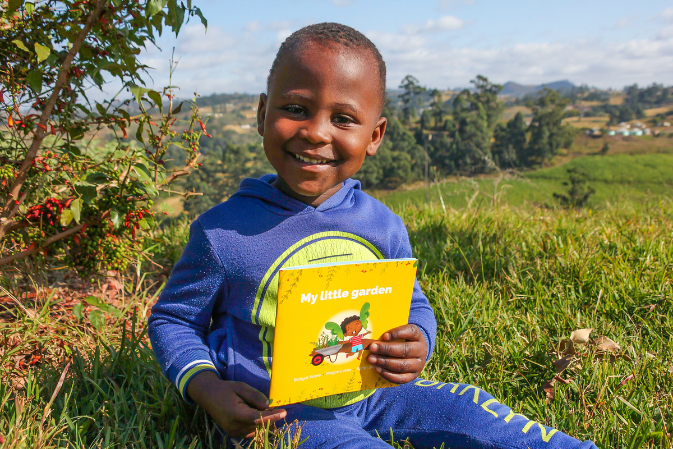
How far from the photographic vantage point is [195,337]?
148 centimetres

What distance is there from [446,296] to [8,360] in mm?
1990

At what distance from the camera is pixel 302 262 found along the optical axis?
4.87 ft

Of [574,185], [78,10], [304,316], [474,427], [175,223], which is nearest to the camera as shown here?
[304,316]

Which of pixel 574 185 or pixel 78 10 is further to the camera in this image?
pixel 574 185

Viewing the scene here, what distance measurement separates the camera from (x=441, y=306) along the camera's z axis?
7.70ft

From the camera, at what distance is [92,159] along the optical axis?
237 cm

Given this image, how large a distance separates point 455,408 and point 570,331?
1042mm

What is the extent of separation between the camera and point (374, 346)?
1.38m

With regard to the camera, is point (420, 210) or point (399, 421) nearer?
point (399, 421)

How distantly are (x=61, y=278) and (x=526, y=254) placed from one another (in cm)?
284

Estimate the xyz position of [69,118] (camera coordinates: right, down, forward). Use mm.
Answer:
(-1267, -502, 2209)

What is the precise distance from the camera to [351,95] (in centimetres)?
138

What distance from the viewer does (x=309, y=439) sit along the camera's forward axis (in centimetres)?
137

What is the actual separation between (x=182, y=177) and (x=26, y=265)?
2.90ft

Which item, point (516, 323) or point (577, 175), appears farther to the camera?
point (577, 175)

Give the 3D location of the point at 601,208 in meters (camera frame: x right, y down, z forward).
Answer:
(2.83, -0.17, 4.96)

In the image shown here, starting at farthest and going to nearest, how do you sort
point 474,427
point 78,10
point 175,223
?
point 175,223, point 78,10, point 474,427

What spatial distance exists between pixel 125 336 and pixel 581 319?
2166 mm

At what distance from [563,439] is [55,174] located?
2298mm

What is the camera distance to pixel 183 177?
256 cm

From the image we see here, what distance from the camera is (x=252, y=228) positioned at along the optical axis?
148 cm

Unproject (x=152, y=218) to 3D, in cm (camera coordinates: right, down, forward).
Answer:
(-95, -3, 240)
